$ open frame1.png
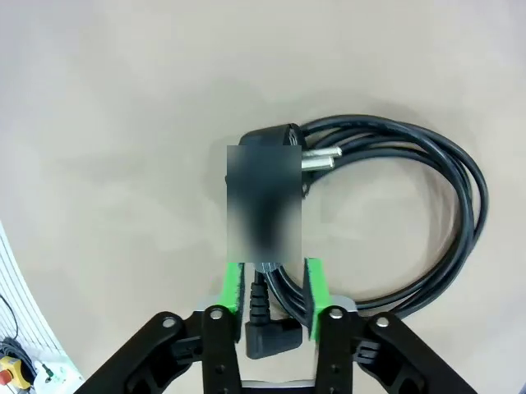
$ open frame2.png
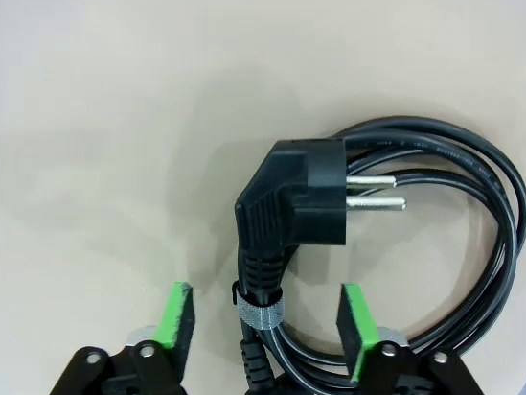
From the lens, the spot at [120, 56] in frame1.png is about 152 millimetres away.
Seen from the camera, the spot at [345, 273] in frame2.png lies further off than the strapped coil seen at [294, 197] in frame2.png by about 49 millimetres.
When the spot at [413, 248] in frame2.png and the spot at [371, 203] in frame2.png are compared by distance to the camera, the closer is the spot at [371, 203] in frame2.png.
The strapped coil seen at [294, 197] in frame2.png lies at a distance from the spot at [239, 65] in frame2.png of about 56 millimetres.
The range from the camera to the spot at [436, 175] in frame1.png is 164 millimetres.
